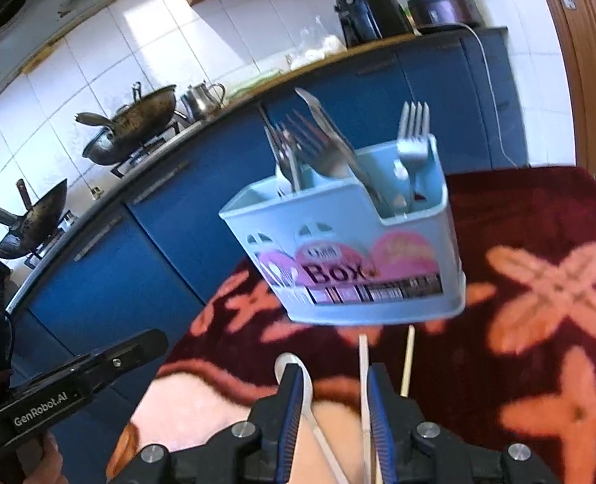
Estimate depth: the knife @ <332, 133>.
Close to 23.1 centimeters.
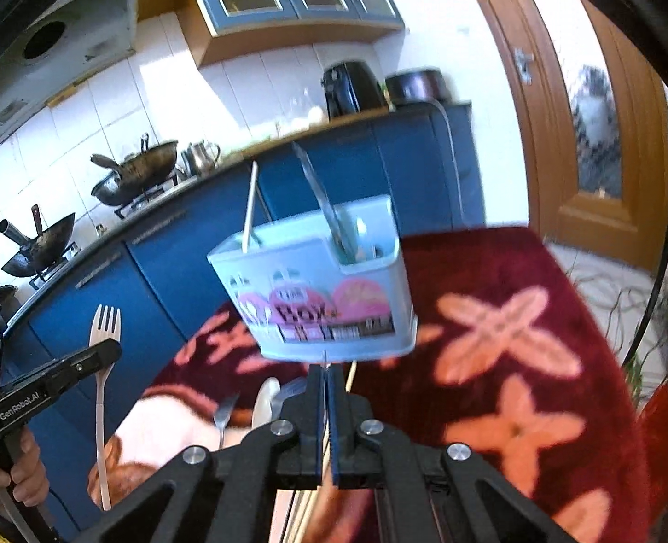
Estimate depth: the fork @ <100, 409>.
Close to 13.4 centimeters.
